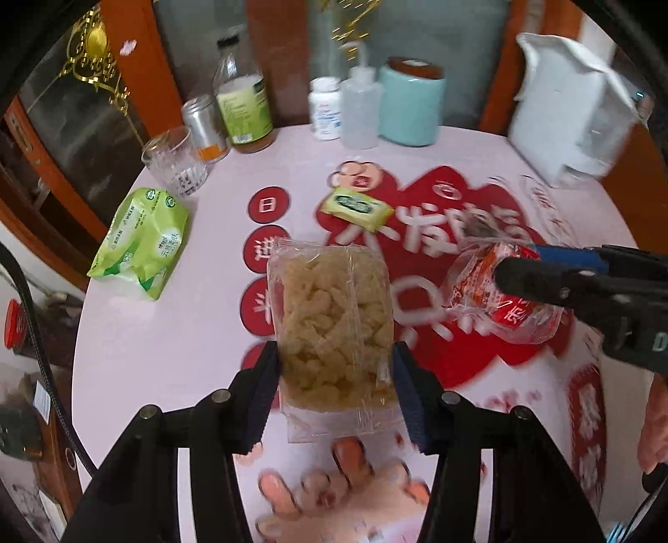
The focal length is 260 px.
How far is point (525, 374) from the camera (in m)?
0.20
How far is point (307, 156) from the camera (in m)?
0.35
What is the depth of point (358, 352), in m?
0.12
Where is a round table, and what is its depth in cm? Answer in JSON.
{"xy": [175, 355], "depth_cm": 22.2}
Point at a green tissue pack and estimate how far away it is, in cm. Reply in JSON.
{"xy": [139, 242], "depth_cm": 24.0}
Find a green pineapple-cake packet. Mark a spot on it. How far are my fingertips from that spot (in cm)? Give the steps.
Where the fingertips would meet: pixel (331, 350), depth ≈ 13.1 cm
Green pineapple-cake packet: pixel (357, 207), depth ≈ 27.4 cm
Forward = object depth - fingertip depth = 27.4 - 13.1 = 14.3 cm
Right of the fingertips ≈ 2.8 cm
Down from the fingertips ≈ -11.8 cm
Straight-line distance = sqrt(forward^2 + right^2 + down^2) = sqrt(14.3^2 + 2.8^2 + (-11.8)^2) = 18.8 cm
